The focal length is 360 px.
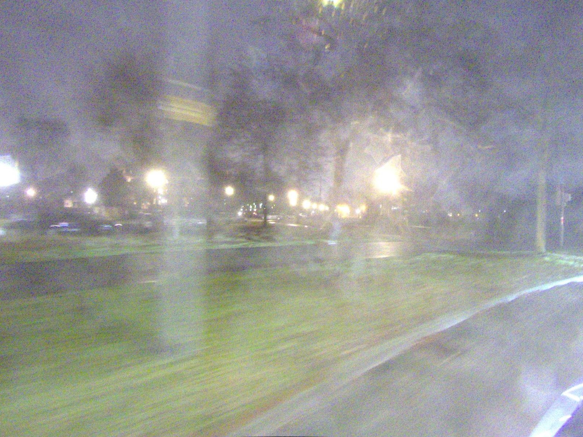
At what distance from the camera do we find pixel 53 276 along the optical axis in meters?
7.08

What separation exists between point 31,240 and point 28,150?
60.1 m

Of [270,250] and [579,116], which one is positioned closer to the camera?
[270,250]

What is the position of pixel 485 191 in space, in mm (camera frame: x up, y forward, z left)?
(3937, 55603, -29470)

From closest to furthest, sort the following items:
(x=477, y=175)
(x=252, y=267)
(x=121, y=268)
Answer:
(x=121, y=268) < (x=252, y=267) < (x=477, y=175)

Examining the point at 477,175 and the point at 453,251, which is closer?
the point at 453,251

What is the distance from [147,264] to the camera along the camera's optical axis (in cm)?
876

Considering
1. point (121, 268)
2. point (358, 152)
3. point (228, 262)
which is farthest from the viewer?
point (228, 262)

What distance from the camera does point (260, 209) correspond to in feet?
98.1

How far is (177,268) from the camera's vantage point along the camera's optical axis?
840 centimetres

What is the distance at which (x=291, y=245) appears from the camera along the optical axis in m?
14.2

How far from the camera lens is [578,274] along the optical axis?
914cm

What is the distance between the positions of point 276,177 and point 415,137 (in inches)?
453

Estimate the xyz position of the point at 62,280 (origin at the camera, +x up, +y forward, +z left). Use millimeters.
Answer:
(-1147, 6837, 4369)

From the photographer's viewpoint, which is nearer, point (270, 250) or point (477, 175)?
point (270, 250)

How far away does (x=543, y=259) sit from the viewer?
11.9 meters

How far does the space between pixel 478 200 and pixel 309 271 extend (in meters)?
57.6

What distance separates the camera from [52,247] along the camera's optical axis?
11055mm

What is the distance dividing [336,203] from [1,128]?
72197 mm

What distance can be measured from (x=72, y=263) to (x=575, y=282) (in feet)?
38.8

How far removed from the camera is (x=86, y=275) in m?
7.38

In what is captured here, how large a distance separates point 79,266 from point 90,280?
5.49 ft

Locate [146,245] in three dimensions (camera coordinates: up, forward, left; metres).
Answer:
(-0.85, 11.74, 4.75)
